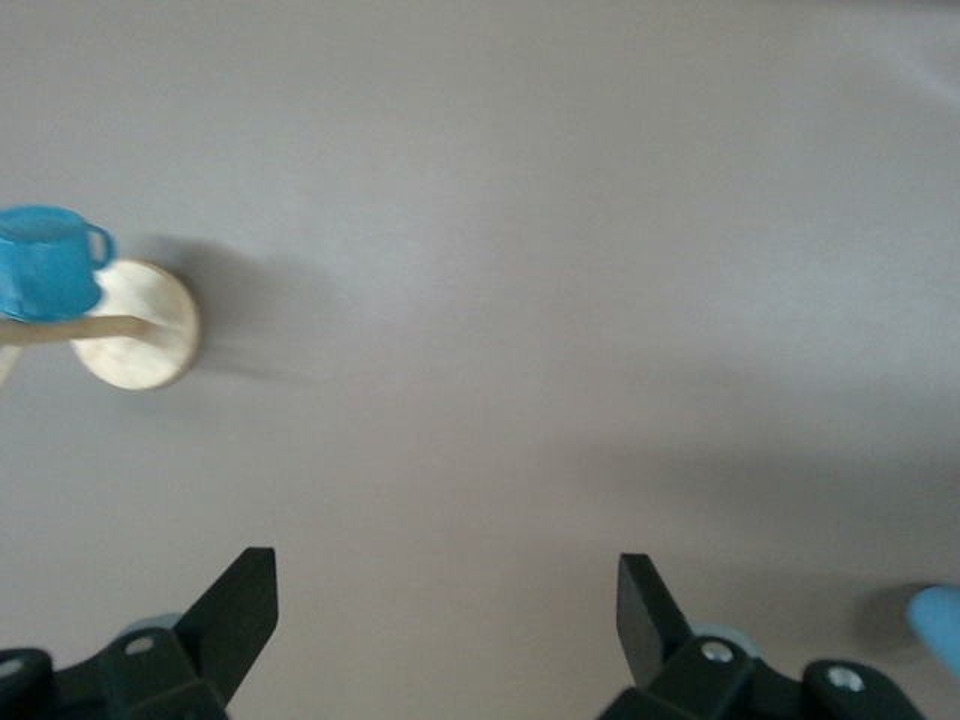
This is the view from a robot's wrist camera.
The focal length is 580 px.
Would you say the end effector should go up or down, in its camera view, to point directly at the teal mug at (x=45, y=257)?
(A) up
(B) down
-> (A) up
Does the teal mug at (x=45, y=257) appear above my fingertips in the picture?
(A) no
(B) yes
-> (B) yes
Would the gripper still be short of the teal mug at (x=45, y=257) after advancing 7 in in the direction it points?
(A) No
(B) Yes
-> (B) Yes
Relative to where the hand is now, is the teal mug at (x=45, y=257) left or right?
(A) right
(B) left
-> (B) left
